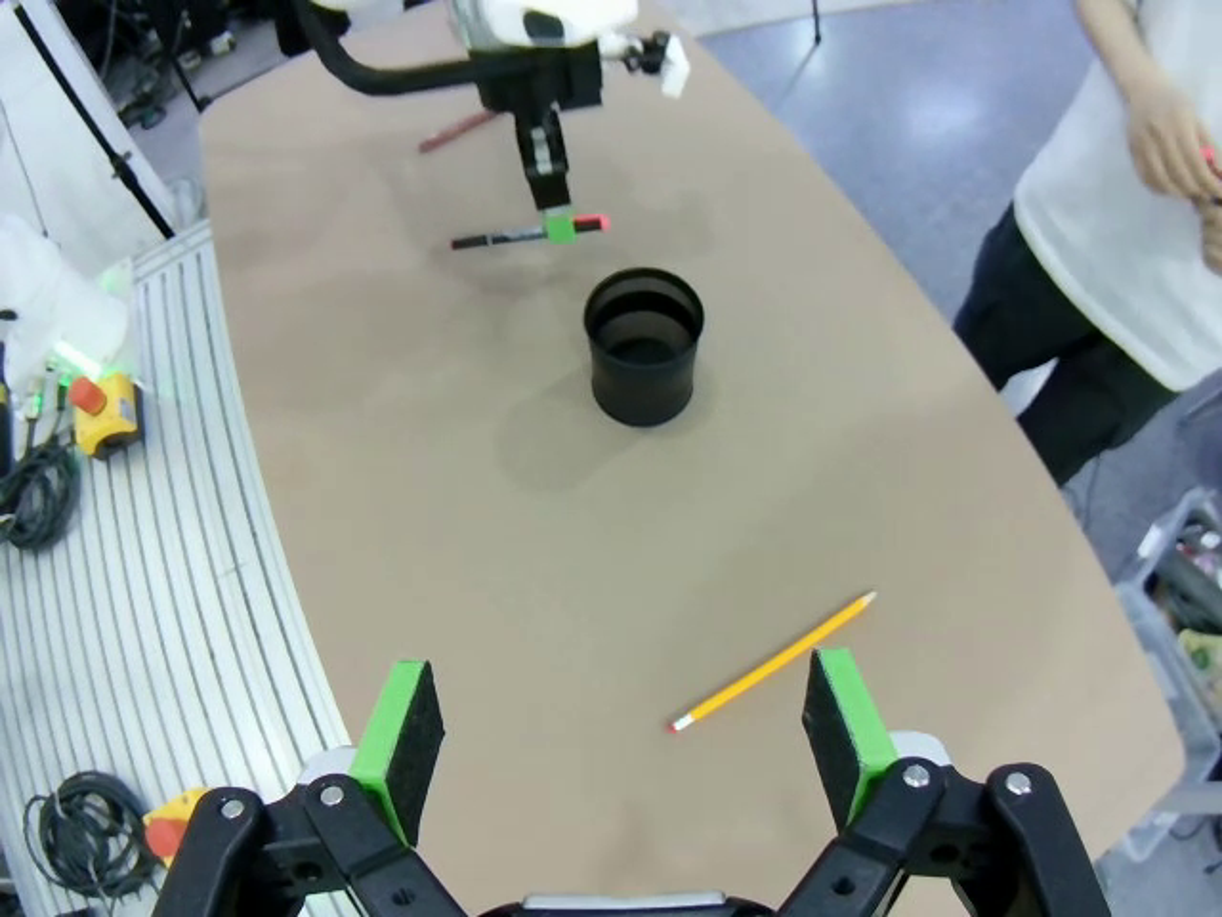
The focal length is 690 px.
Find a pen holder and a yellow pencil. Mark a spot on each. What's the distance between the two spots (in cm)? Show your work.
Pen holder: at (642, 314), depth ≈ 51.7 cm
Yellow pencil: at (860, 606), depth ≈ 48.3 cm
Difference across the image ≈ 27.1 cm
Depth difference = 51.7 - 48.3 = 3.4 cm
Straight-line distance = sqrt(difference across the image^2 + depth difference^2) = sqrt(27.1^2 + 3.4^2) = 27.3 cm
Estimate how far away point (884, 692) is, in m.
0.467
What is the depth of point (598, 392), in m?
0.530
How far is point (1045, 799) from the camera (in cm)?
7.9
